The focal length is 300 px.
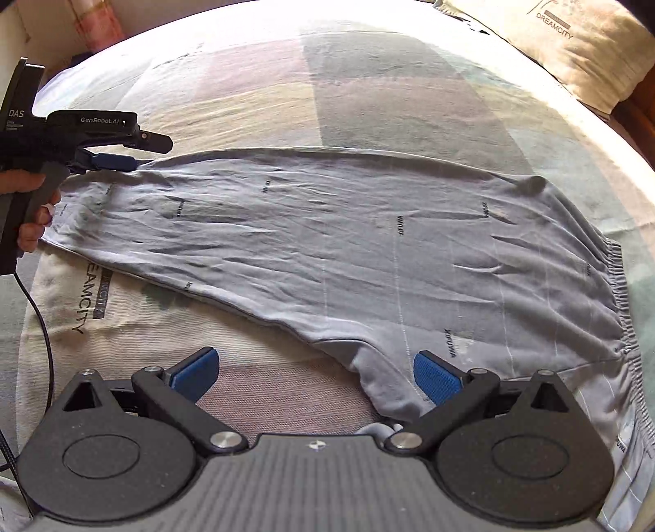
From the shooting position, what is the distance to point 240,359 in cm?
19.8

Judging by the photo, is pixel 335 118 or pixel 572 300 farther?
pixel 335 118

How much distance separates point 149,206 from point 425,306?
0.880 feet

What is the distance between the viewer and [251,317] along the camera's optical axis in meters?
0.207

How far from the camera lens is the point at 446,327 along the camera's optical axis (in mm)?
195

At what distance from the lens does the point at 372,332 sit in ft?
0.637

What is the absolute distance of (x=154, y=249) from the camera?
0.244m

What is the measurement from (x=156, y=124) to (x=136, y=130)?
0.579ft

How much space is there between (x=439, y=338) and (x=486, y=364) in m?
0.038

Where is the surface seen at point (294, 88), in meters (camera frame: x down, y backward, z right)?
(-0.257, -0.348, -0.032)

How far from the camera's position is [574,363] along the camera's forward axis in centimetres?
16.9

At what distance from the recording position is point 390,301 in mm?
208

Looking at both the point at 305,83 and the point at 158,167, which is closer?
the point at 158,167

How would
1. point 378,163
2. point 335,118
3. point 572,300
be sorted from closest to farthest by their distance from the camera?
point 572,300 < point 378,163 < point 335,118

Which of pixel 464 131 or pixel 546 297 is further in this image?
pixel 464 131

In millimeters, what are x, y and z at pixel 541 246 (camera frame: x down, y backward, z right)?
(-32, -218, 200)

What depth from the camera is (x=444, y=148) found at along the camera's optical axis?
0.281m

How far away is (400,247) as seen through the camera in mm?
228

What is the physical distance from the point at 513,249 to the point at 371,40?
48.8 centimetres

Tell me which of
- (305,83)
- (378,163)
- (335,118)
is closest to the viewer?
(378,163)

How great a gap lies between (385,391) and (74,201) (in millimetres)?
400

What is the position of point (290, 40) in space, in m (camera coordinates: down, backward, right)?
(-0.474, -0.459, -0.055)

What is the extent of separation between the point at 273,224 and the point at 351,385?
5.51 inches
